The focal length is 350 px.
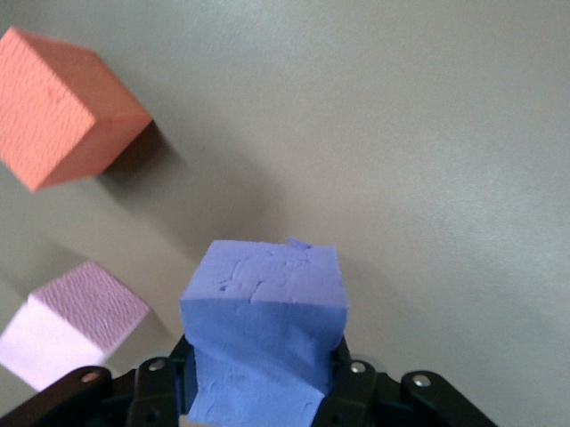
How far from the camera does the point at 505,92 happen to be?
206 mm

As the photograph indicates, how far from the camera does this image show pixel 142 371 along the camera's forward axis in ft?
0.367

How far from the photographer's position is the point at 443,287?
0.243 meters

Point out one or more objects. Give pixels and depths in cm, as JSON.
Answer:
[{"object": "half-hidden pink block", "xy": [71, 325], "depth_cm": 21.5}, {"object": "purple block", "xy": [263, 320], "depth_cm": 12.0}, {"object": "orange block", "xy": [67, 107], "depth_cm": 17.7}]

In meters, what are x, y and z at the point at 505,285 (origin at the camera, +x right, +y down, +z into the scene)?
(0.151, 0.047, 0.237)

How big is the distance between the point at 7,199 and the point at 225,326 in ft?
0.814

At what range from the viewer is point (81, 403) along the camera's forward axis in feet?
0.316

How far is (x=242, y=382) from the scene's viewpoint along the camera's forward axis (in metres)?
0.126

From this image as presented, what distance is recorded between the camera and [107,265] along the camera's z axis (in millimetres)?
270

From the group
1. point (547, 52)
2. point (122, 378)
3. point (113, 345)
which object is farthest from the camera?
point (113, 345)

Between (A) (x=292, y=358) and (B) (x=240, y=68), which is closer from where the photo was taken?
(A) (x=292, y=358)

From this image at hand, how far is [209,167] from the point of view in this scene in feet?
0.786

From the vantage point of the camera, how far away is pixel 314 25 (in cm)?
20.9

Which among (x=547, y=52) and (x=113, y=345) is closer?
(x=547, y=52)

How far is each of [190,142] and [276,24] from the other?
0.094 m

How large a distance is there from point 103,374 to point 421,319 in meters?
0.214

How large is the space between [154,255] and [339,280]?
0.175 meters

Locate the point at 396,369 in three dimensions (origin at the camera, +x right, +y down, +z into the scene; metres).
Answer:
(0.084, 0.118, 0.265)
